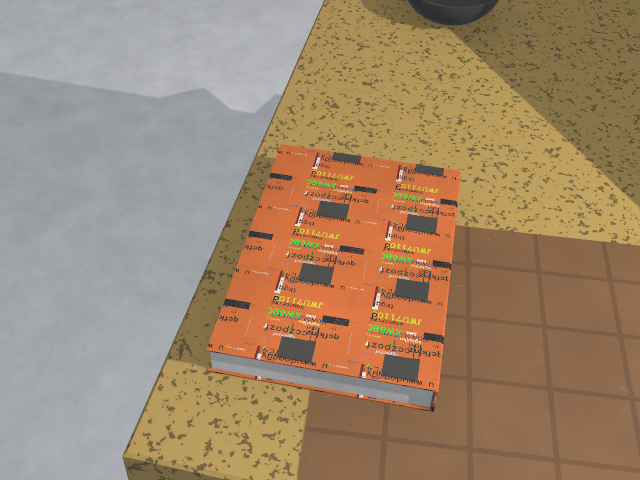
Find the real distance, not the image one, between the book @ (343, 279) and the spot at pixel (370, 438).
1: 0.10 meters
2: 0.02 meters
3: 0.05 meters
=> 1
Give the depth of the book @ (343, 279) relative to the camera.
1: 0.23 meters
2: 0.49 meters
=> 2
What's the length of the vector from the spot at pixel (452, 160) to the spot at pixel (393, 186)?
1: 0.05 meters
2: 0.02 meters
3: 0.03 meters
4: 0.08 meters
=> 4
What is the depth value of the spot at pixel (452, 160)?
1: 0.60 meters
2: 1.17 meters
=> 1
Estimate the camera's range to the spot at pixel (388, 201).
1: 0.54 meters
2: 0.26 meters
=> 1
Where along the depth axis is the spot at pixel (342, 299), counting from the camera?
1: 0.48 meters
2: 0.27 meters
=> 1
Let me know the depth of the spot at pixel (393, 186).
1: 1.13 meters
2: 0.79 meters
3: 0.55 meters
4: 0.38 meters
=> 3
